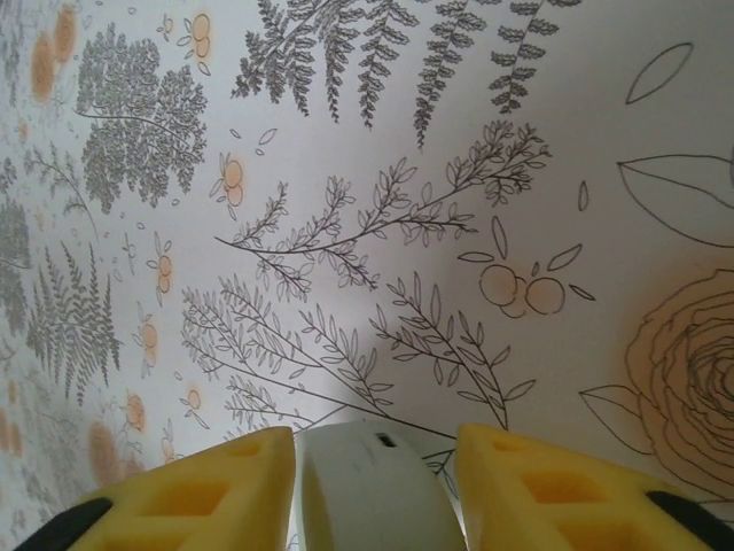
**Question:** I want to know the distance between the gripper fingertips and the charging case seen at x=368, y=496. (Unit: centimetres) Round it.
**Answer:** 1 cm

